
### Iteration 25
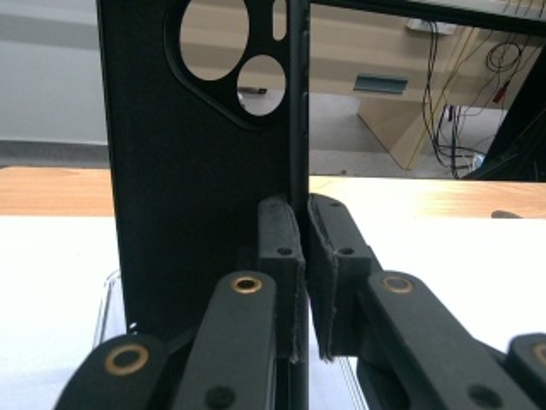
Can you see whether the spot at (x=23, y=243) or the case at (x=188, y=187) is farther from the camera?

The spot at (x=23, y=243).

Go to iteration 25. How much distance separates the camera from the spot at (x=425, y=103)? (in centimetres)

152.5 cm.

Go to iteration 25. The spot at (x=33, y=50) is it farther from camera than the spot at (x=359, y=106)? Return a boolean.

False


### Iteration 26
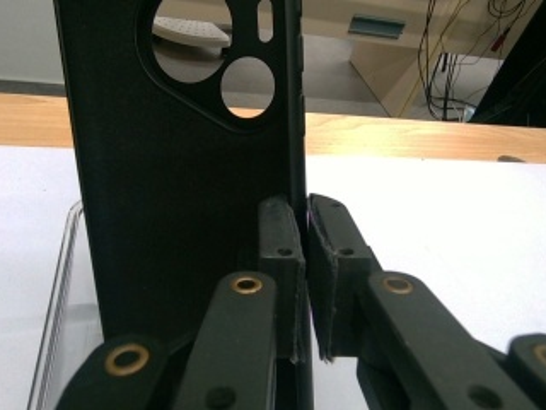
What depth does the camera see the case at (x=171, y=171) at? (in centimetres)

10.2 cm.

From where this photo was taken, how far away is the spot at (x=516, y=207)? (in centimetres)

31.8 cm.

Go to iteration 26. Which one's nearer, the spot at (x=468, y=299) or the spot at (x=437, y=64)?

The spot at (x=468, y=299).

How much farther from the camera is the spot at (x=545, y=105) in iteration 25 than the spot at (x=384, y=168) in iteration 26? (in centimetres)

92.1 cm.

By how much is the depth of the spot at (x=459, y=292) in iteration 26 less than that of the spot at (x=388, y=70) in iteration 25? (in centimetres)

116.5 cm.

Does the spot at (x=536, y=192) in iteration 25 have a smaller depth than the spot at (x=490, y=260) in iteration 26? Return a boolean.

False

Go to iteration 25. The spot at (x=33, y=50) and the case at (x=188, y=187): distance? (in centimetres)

128.4 cm.

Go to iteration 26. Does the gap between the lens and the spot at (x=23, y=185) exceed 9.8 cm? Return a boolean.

True

